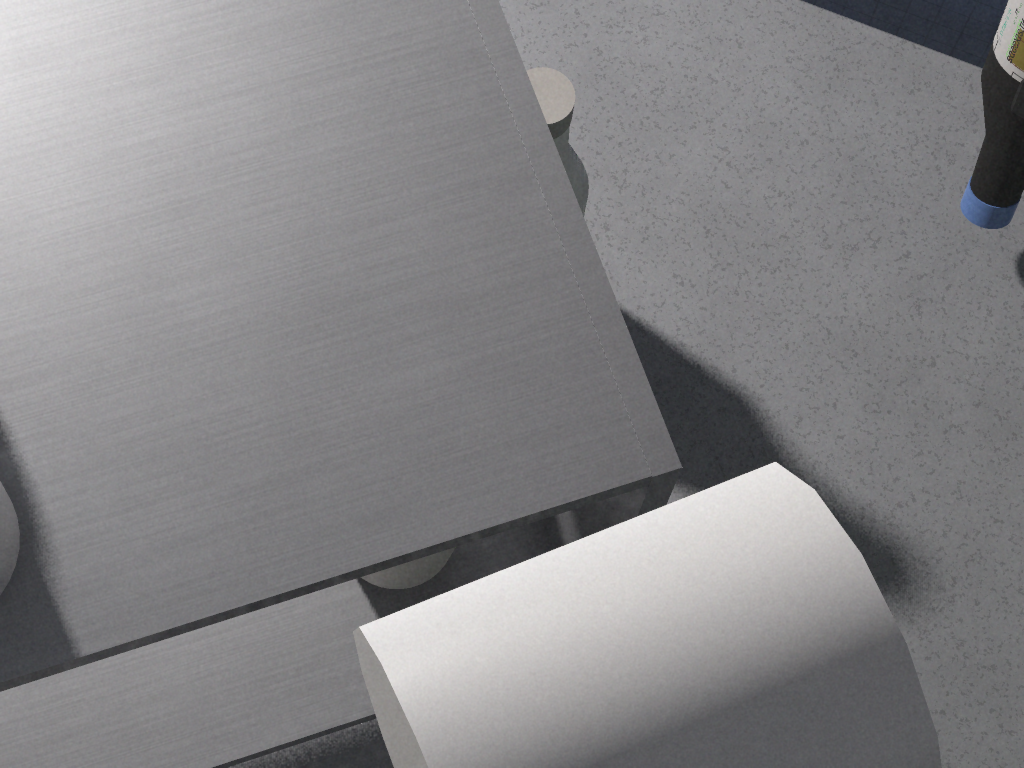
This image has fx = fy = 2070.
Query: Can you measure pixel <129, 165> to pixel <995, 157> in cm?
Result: As the crow flies, pixel <129, 165> to pixel <995, 157> is 58.2 centimeters.
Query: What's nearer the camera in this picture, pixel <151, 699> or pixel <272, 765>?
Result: The nearer to the camera, of pixel <151, 699> and pixel <272, 765>, is pixel <151, 699>.
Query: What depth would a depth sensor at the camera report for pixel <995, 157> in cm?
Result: Pixel <995, 157> appears at a camera distance of 112.0 centimeters.
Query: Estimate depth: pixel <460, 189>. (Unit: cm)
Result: In camera coordinates, pixel <460, 189> has a depth of 69.2 centimeters.
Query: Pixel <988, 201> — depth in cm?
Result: Pixel <988, 201> is at a depth of 114.3 centimeters.
